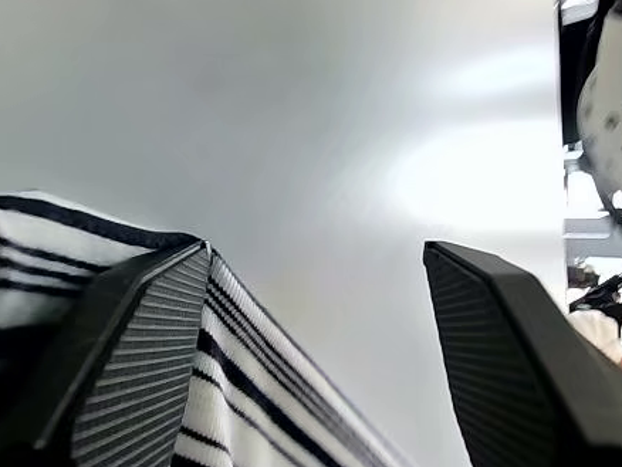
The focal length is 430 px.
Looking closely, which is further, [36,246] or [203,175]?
[203,175]

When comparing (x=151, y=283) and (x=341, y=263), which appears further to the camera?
(x=341, y=263)

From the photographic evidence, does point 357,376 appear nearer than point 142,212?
No

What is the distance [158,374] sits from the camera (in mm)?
75

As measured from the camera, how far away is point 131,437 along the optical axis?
0.07 meters

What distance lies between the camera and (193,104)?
110 millimetres

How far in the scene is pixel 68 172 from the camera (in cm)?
8.6

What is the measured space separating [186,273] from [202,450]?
0.146 ft

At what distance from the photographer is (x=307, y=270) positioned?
146 mm

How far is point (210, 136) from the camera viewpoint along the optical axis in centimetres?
11.3

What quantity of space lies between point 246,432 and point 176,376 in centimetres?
4.5

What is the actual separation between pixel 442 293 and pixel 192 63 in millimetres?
83

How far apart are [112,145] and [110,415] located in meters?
0.06

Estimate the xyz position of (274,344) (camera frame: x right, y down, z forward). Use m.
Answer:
(-0.011, 0.034, 0.132)

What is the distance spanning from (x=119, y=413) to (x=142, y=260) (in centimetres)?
2.7

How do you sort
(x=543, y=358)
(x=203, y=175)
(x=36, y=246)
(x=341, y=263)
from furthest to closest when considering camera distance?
(x=341, y=263), (x=203, y=175), (x=36, y=246), (x=543, y=358)

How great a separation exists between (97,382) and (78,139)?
52mm

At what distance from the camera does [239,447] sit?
0.381 ft

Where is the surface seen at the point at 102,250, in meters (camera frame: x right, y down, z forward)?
(-0.042, 0.003, 0.089)

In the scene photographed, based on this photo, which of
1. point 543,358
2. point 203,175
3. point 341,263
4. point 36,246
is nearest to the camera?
point 543,358

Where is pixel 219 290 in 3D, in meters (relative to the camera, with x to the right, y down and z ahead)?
(-0.024, 0.015, 0.113)

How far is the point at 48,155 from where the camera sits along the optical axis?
0.08 meters

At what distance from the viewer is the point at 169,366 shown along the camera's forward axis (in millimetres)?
80
